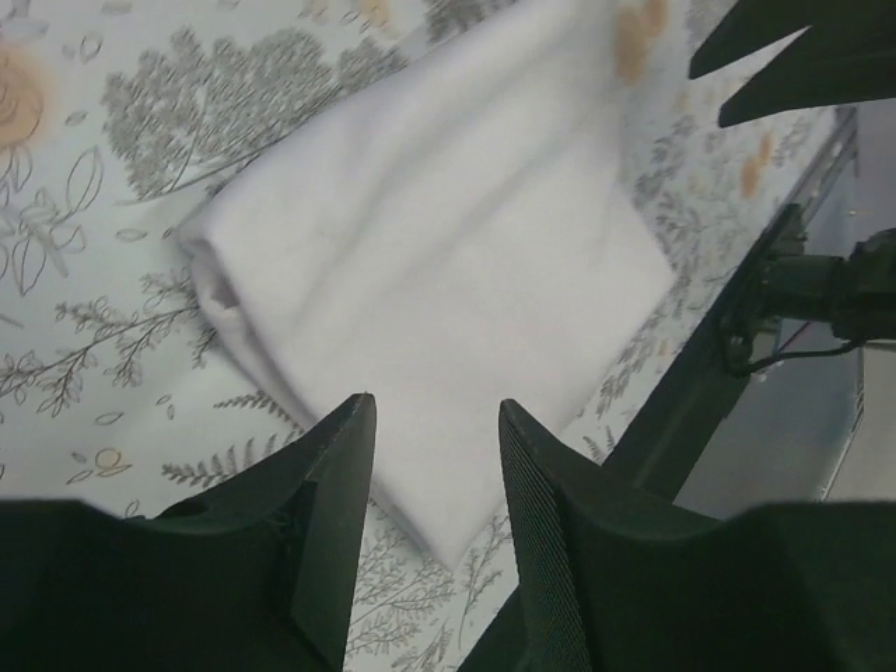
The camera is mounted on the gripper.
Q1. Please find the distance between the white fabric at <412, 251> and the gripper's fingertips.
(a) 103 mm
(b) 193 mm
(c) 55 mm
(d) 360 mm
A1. a

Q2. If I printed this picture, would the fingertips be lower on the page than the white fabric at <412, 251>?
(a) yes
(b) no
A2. a

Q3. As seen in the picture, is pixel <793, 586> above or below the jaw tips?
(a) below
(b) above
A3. a

